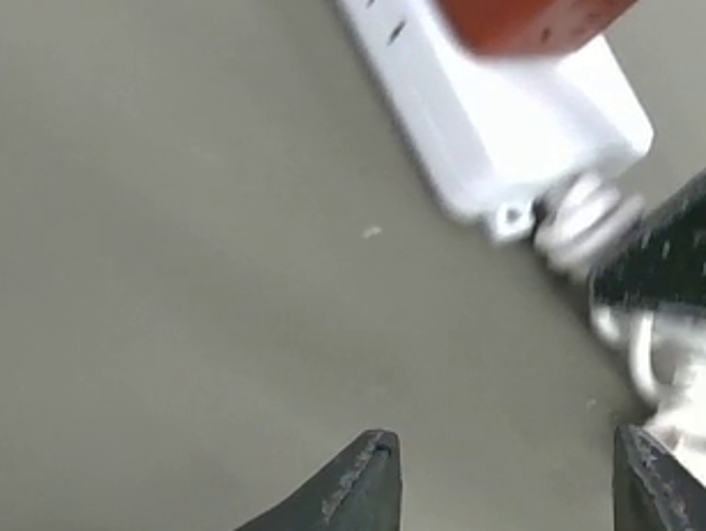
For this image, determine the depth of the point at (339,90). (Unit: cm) 26.4 cm.
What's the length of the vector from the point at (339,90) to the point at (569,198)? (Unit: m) 0.073 m.
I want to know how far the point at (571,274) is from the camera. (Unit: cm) 27.4 cm.
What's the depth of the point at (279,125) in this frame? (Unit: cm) 24.6 cm.
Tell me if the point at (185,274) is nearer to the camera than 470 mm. Yep.
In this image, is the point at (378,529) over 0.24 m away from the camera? Nope.
